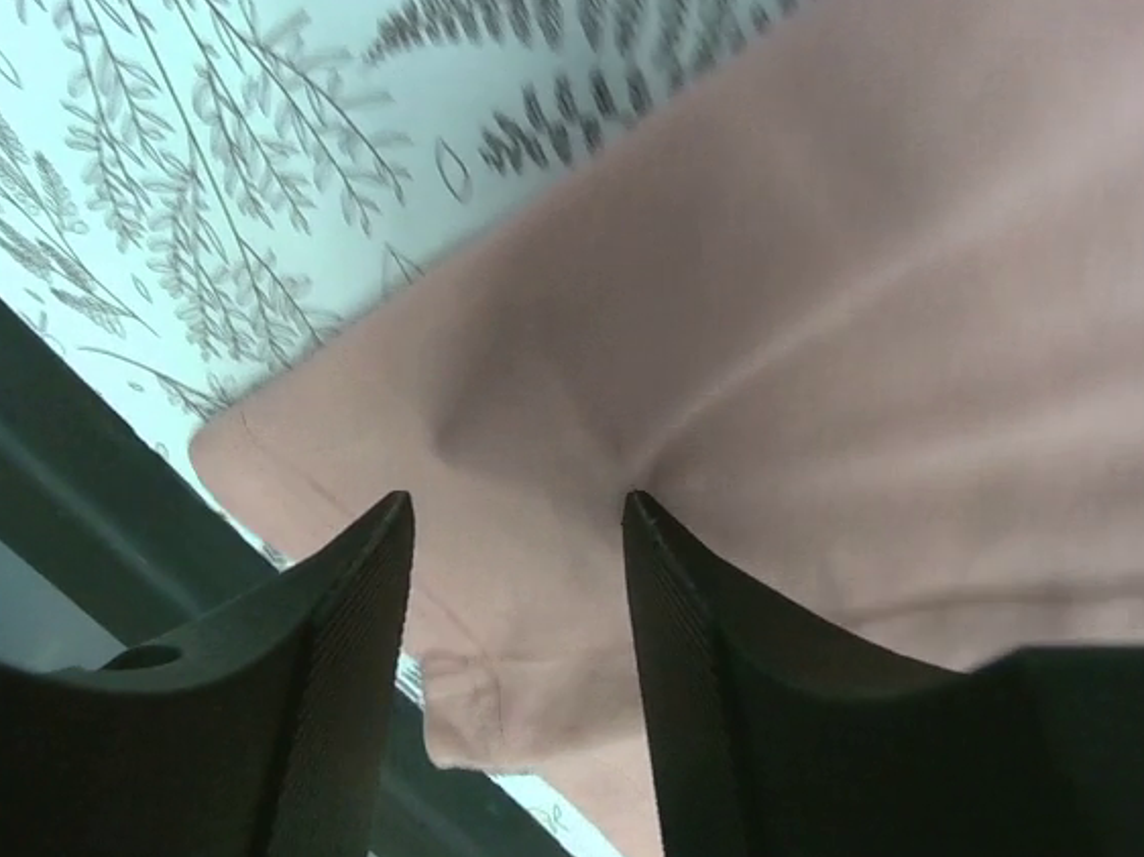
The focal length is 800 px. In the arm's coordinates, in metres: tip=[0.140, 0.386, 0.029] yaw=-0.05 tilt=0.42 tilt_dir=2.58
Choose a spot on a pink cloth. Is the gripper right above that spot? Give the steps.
Pink cloth: at (851, 312)
Going straight down, the gripper lands at: (534, 473)
Offset right in the picture ~ 0.048 m
Offset up in the picture ~ 0.046 m
Picture right, in the arm's axes = (cos(yaw), sin(yaw)) = (cos(-0.05), sin(-0.05)) = (0.999, -0.050)
Picture up, in the arm's axes = (-sin(yaw), cos(yaw)) = (0.050, 0.999)
Move = offset right * picture right + offset up * picture up = 0.048 * (0.999, -0.050) + 0.046 * (0.050, 0.999) = (0.050, 0.044) m
New position = tip + move = (0.140, 0.386) + (0.050, 0.044) = (0.190, 0.430) m
Length of the move = sqrt(0.050**2 + 0.044**2) = 0.067 m
Lined up (within 0.02 m)? 0.067 >= 0.02, so no
